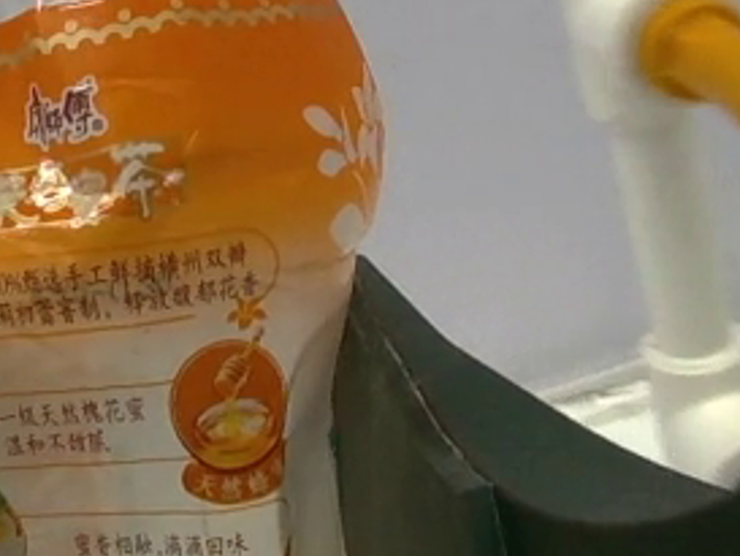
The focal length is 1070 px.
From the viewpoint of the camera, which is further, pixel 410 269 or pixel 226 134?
pixel 410 269

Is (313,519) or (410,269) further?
(410,269)

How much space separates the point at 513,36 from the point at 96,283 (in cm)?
53.9

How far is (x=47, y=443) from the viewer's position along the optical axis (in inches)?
4.15

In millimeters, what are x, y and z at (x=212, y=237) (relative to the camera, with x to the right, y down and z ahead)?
(-15, -4, 102)

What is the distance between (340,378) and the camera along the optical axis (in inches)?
5.18

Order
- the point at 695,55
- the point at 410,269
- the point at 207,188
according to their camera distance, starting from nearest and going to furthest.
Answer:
the point at 207,188, the point at 695,55, the point at 410,269

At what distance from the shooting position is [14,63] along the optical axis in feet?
0.333

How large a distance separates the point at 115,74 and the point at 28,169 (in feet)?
0.041

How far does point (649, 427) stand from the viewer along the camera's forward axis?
2.091ft

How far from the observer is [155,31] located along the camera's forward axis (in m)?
0.101

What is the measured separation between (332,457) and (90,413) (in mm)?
30

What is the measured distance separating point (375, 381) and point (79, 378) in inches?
1.17

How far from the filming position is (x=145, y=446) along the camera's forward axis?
0.347ft

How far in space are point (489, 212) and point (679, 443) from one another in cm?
28.8

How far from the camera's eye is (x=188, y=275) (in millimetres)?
102

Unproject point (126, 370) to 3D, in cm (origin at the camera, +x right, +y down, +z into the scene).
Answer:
(-2.4, 0.9, 10.3)

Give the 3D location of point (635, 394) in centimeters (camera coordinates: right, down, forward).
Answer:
(15.3, 6.6, 67.0)

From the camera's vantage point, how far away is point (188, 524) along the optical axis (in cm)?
10.9

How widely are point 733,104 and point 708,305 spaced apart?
12.4 cm

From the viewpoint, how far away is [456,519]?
79 mm

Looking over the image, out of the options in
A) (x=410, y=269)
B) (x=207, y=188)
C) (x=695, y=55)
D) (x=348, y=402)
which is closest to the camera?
(x=207, y=188)

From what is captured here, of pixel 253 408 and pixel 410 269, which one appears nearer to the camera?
pixel 253 408
